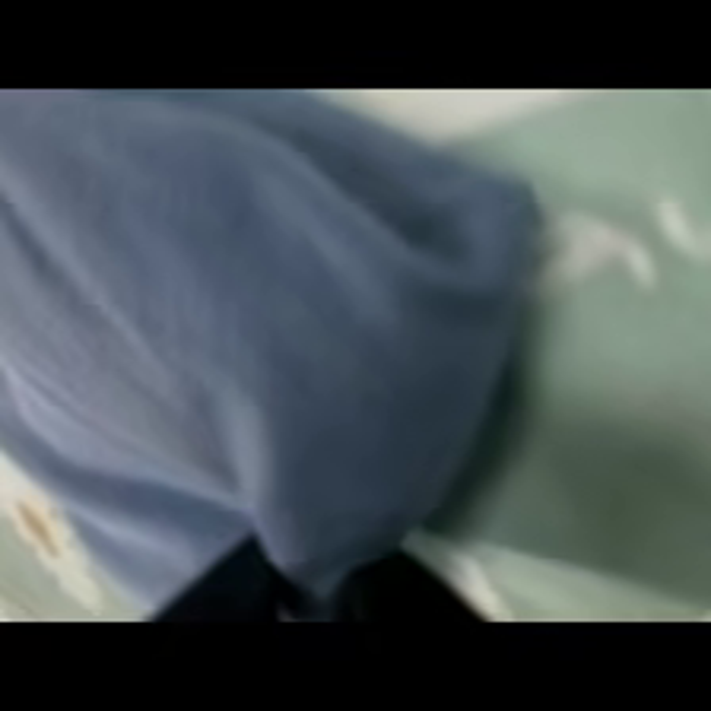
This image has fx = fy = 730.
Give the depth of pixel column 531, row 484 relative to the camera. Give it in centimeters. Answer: 14.1 cm
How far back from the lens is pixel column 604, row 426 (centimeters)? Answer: 12.3 cm
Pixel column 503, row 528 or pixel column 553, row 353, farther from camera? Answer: pixel column 503, row 528
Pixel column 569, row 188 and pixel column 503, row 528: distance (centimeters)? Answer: 7.5 cm
